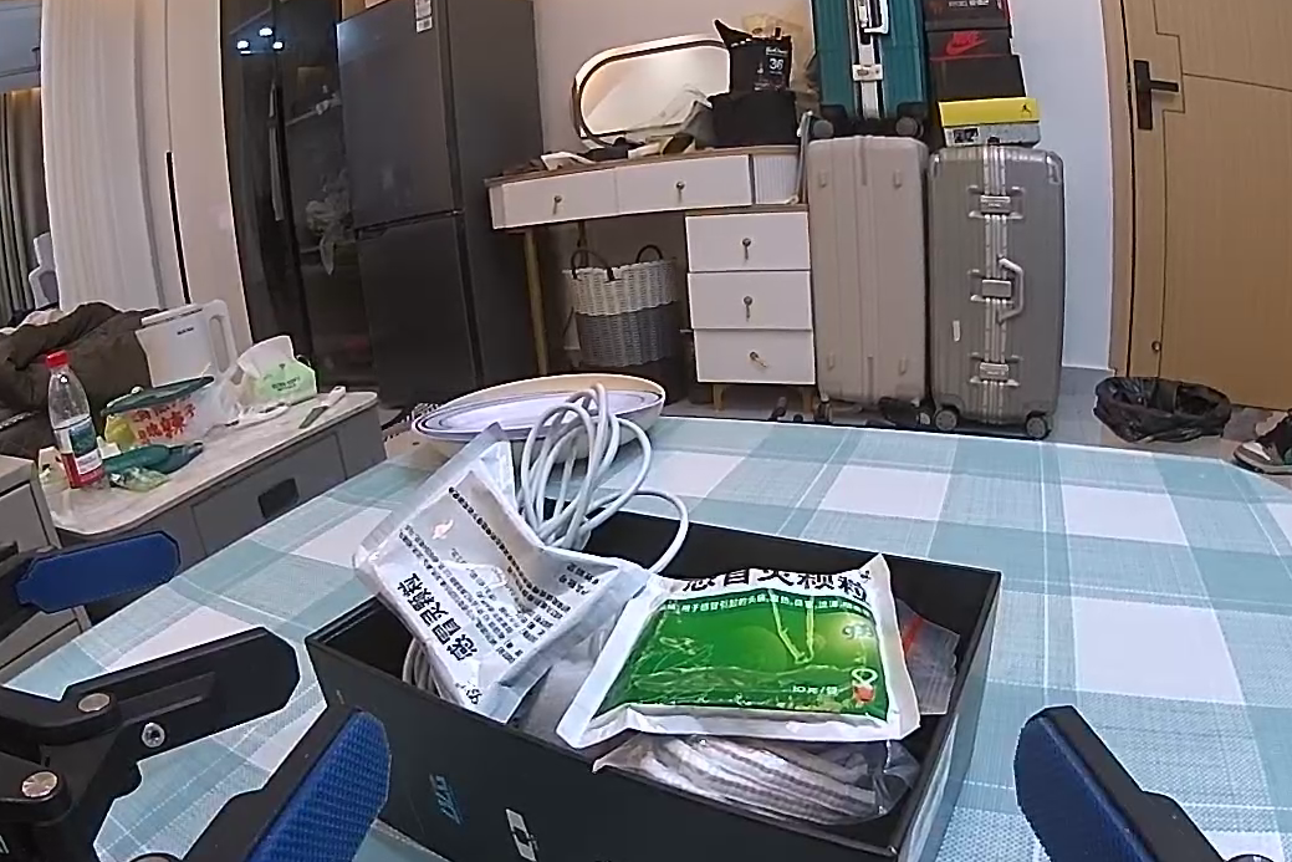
Q: To get the bottle at (69, 407) over to the green packet at (760, 653), would it have to go right or left in the image?
A: right
Q: quick depth q: does the green packet at (760, 653) need to go farther from the cam or closer to the cam to get to the bottle at (69, 407)?
A: farther
Q: Moving the green packet at (760, 653) toward the bottle at (69, 407): up or down, as seen in the picture?
A: up
